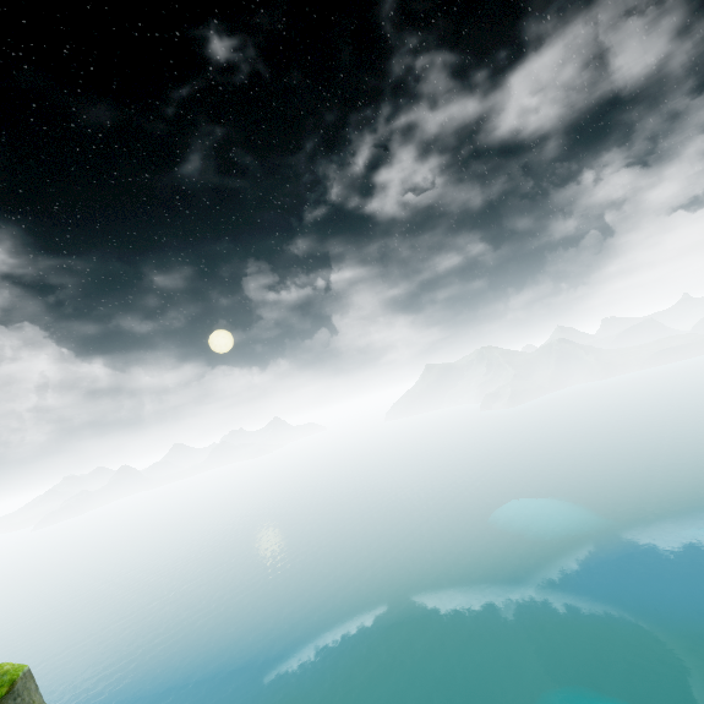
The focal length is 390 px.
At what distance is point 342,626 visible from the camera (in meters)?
74.4

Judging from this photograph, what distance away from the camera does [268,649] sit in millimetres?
76206

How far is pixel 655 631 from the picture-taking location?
5363cm

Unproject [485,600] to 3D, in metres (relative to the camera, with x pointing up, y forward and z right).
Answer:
(-47.55, 73.14, 25.32)

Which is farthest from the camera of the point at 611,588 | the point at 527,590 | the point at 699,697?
the point at 527,590

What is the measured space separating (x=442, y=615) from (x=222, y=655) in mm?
44456

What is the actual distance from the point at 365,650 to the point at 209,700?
2702 centimetres

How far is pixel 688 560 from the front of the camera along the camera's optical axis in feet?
209

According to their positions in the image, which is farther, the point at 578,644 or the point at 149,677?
the point at 149,677

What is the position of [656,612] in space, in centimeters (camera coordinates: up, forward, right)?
(-3915, 5741, 4540)

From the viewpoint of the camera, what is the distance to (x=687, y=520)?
75756mm

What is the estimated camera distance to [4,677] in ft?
31.9

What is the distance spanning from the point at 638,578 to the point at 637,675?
2362cm

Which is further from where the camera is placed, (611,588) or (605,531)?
(605,531)

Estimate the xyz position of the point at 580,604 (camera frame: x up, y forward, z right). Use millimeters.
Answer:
(-42930, 65089, 38646)

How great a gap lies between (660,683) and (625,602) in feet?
61.1

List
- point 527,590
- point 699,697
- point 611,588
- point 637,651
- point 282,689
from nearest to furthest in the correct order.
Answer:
1. point 699,697
2. point 637,651
3. point 282,689
4. point 611,588
5. point 527,590

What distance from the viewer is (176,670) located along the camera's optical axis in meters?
76.8

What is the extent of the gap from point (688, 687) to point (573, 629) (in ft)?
54.8

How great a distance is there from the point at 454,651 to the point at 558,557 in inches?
1160

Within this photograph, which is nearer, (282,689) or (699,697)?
(699,697)

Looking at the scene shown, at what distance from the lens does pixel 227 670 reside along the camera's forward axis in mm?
72477

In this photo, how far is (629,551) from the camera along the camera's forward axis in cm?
7151
